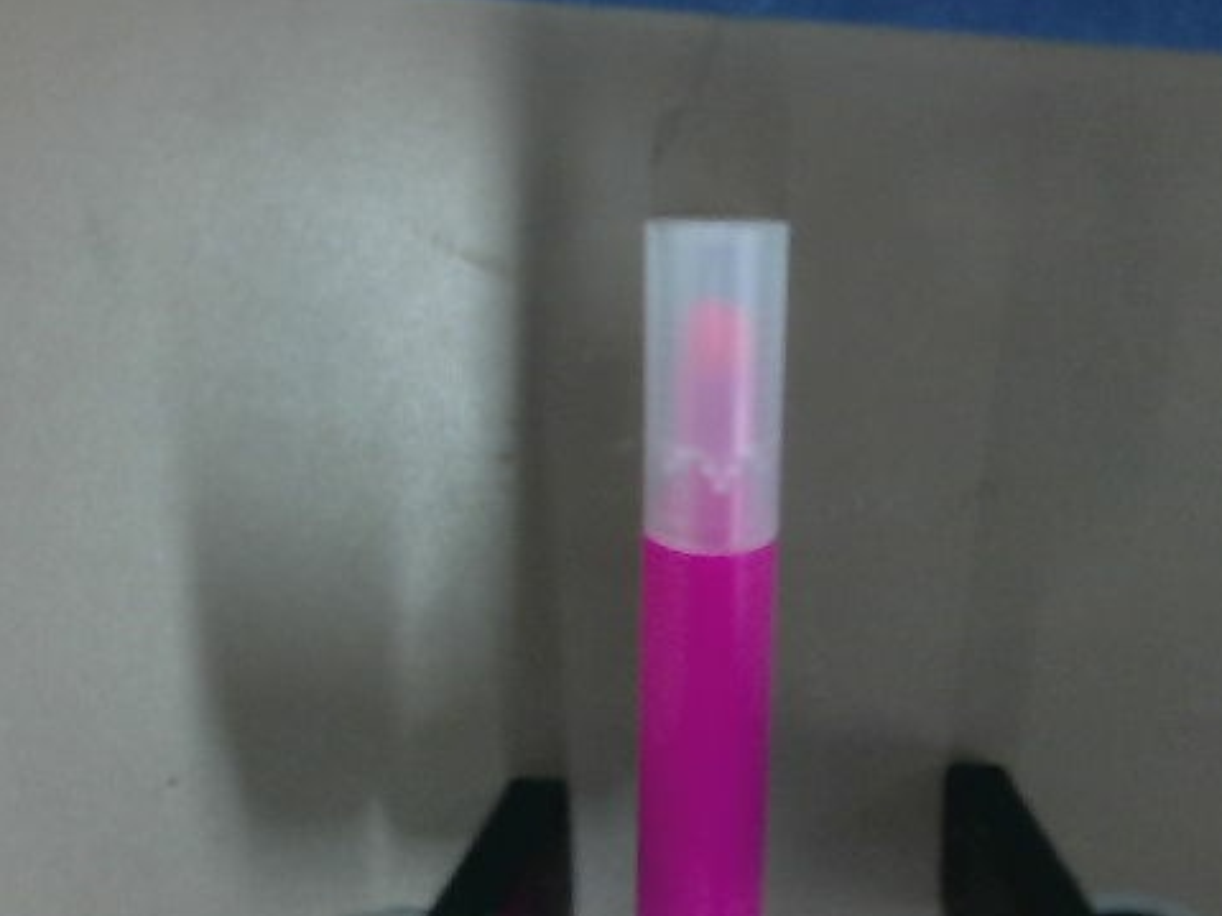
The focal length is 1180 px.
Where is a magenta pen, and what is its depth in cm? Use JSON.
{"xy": [713, 404], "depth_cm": 12.9}
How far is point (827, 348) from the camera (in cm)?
13.5
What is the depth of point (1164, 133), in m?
0.133
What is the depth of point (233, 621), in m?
0.138
